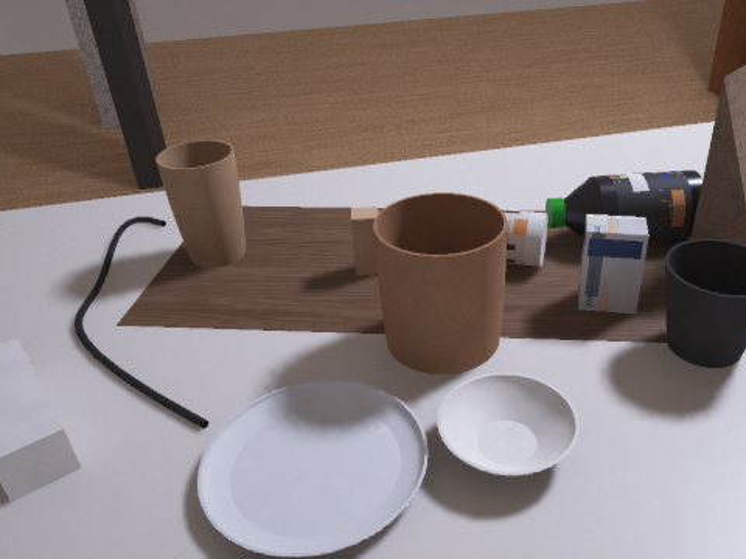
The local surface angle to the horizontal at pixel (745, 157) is 69°.
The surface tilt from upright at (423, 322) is 1°.
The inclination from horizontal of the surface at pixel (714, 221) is 90°.
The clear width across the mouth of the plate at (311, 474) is 0.146m.
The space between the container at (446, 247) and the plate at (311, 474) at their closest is 0.040m.
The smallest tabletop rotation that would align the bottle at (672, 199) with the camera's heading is 88°.
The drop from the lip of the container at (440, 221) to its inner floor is 0.103m.
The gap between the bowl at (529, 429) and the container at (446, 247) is 0.032m.
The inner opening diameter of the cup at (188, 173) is 0.066m.
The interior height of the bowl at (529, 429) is 0.022m.
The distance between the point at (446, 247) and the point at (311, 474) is 0.222m.
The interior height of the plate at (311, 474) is 0.009m.
